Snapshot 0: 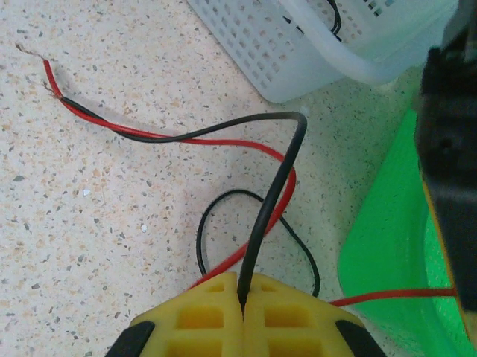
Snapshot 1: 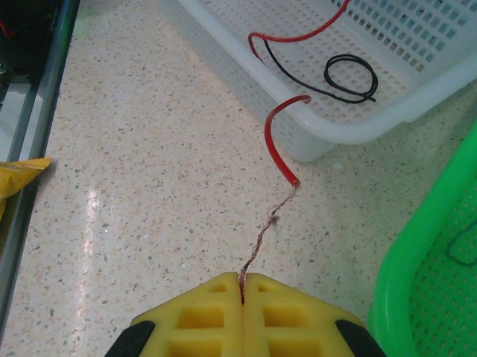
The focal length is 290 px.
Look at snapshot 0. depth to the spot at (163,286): 7.2 in.
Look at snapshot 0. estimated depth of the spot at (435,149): 2.9 in.
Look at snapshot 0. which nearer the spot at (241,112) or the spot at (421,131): The spot at (421,131).
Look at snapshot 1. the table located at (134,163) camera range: 10.9 in.
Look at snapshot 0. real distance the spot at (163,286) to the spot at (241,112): 5.7 in.
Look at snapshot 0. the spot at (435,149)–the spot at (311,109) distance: 8.2 in.
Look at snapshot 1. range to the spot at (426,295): 9.3 in.
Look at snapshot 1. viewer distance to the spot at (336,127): 7.0 in.
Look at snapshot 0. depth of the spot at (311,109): 10.7 in.
